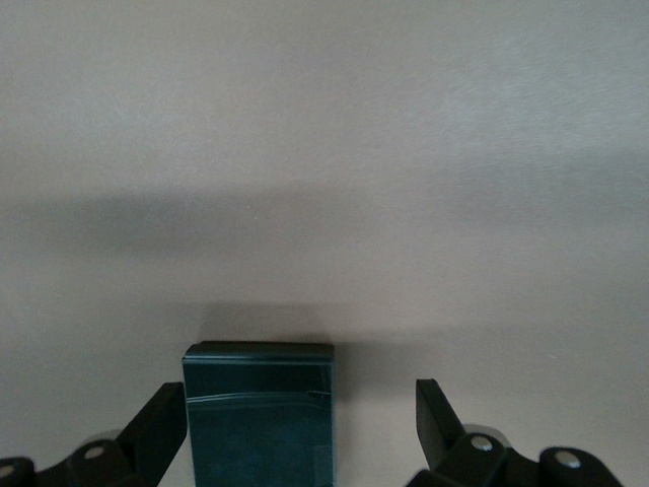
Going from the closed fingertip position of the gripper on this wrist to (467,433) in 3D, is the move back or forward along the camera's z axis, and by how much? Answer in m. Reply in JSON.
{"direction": "back", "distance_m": 0.053}

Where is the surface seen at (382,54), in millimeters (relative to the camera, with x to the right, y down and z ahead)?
(23, -80, 164)

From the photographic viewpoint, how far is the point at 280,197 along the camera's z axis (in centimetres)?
17.9

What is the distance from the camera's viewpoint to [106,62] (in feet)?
0.568

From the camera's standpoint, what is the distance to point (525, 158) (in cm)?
16.8

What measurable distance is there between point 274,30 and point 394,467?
0.215 m

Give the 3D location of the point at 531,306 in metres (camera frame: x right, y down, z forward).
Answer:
(0.094, 0.028, 0.179)

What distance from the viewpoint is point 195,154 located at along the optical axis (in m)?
0.178

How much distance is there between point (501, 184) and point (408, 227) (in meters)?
0.044

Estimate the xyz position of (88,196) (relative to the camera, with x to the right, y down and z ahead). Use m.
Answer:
(-0.113, -0.023, 0.185)

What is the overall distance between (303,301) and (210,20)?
13.1cm

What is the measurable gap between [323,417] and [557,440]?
116mm

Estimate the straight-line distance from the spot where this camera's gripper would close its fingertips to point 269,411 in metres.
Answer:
0.027

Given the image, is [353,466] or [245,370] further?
[353,466]

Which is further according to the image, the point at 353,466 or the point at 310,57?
the point at 353,466

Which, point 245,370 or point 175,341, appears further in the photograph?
point 175,341

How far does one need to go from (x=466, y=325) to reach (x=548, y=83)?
11.0 centimetres

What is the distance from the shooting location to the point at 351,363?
0.191 metres

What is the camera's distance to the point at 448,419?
0.118 meters

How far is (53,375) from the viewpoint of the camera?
0.670 feet

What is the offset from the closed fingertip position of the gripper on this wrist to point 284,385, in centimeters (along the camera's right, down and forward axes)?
(-0.8, 0.3, 1.2)

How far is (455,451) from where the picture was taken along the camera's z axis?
0.101 m

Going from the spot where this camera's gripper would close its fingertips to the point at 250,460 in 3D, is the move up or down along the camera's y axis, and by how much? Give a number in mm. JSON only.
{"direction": "down", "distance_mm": 41}

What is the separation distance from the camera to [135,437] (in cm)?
11.3
